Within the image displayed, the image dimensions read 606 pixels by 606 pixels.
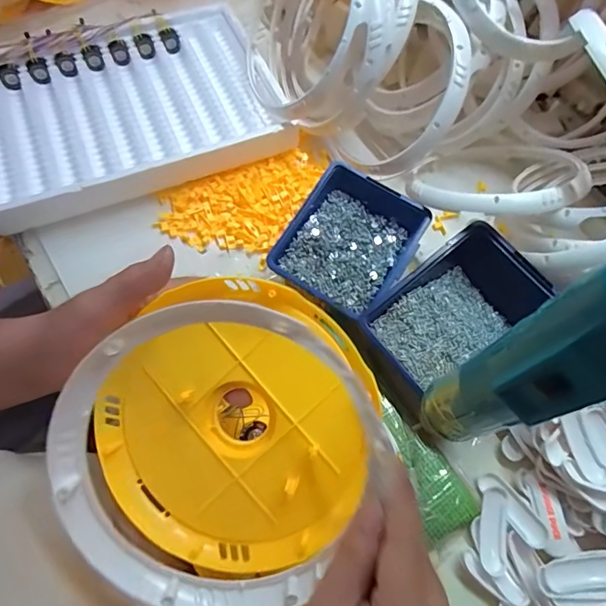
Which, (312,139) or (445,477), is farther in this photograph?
(312,139)

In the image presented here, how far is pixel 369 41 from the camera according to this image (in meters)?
0.426

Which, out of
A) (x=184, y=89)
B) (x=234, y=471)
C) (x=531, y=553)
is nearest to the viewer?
(x=234, y=471)

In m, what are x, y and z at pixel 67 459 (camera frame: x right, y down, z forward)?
(-0.132, 0.088, 0.252)

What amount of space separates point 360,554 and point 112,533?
0.145 m

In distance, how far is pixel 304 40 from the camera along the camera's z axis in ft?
1.903

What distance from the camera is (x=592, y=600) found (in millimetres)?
359

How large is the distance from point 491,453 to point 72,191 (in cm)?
48.7

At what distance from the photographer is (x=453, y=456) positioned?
428 millimetres

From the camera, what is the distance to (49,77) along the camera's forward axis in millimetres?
557

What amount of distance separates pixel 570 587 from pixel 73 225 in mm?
577

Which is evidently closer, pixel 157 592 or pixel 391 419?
pixel 157 592

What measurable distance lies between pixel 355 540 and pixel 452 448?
229mm

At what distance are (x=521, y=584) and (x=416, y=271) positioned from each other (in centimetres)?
28.3

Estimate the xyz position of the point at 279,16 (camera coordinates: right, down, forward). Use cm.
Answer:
(-2.9, -35.3, 54.8)

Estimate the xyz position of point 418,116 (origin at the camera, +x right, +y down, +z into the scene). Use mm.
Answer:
(133, -215, 511)

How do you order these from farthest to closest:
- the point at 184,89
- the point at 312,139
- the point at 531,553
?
the point at 184,89
the point at 312,139
the point at 531,553

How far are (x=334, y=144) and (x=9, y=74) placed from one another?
1.309 feet

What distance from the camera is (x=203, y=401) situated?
1.004 ft

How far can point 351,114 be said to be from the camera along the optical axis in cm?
48.8

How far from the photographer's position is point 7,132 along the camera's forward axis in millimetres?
543

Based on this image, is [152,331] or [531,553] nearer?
[152,331]

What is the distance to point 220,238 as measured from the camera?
0.498 m
